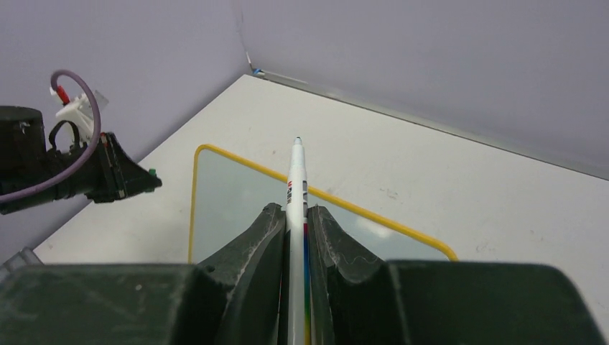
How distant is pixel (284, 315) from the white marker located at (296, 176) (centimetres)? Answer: 6.8
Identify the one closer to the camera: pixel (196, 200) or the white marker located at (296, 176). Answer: white marker located at (296, 176)
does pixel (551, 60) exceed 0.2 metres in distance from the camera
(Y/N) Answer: Y.
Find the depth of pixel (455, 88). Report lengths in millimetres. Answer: 639
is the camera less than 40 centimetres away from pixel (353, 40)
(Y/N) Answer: N.
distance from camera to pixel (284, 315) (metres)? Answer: 0.099
